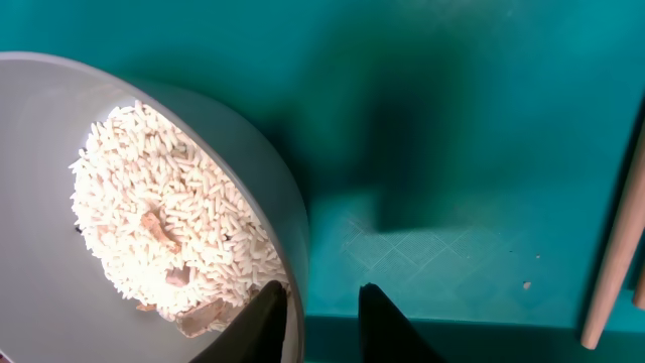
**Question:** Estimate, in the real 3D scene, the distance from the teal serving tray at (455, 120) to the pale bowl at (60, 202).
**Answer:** 14.8 centimeters

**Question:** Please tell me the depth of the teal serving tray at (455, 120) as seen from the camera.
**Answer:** 9.7 centimeters

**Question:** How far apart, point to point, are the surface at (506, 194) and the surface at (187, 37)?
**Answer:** 11.4 centimeters

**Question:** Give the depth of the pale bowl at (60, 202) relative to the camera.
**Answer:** 12.7 centimeters

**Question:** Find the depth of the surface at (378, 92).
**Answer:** 9.9 centimeters

